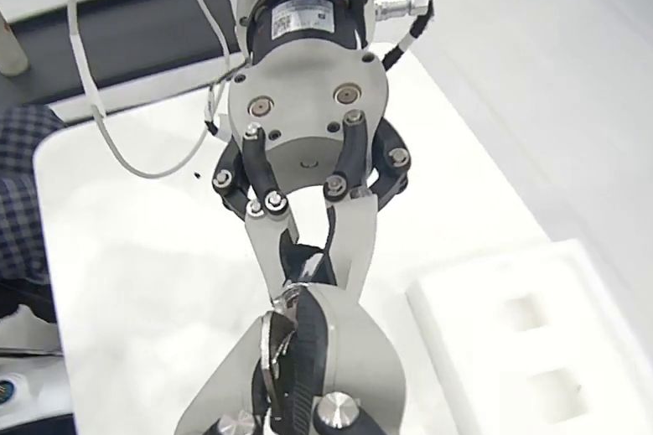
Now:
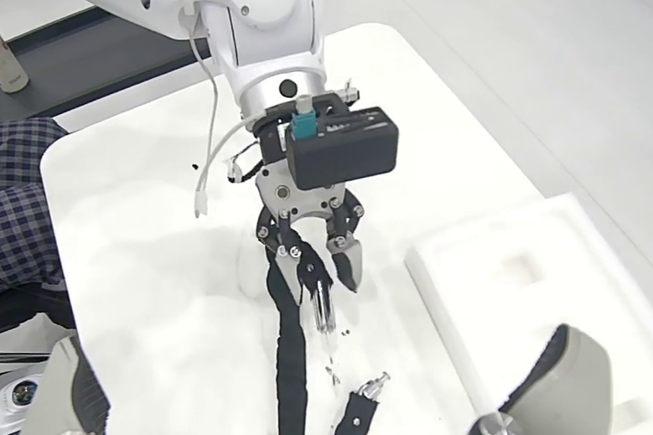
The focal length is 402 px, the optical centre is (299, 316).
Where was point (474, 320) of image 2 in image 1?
[474, 361]
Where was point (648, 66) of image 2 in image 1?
[650, 105]
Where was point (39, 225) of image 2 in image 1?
[28, 220]
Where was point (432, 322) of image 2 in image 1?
[430, 358]
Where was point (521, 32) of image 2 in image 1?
[530, 60]
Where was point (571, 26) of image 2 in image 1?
[578, 58]
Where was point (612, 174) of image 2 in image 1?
[608, 209]
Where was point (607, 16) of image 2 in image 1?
[614, 52]
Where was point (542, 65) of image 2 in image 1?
[548, 95]
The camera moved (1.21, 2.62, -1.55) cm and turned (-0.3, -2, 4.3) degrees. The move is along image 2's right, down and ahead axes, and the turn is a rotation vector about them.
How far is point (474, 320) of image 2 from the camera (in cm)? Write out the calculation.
Match in image 1: (474, 361)
Lens distortion: small
With the camera's turn undone = (474, 361) rotated by (0.3, 2, -4.3) degrees = (494, 346)
Disparity in y = 346 - 320 = 26 px
Pixels from centre = 346 - 316 = 30 px
Depth = (focal length * move down - pixels from centre * move ahead) / disparity = (402 * 2.62 - 30 * (-1.55)) / 26 = (1053.24 - (-46.5)) / 26 = 1099.74 / 26 = 42.3 cm
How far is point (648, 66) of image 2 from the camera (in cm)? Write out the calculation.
Match in image 1: (650, 105)
Lens distortion: too large to triangulate
Estimated depth ~ 134.8 cm
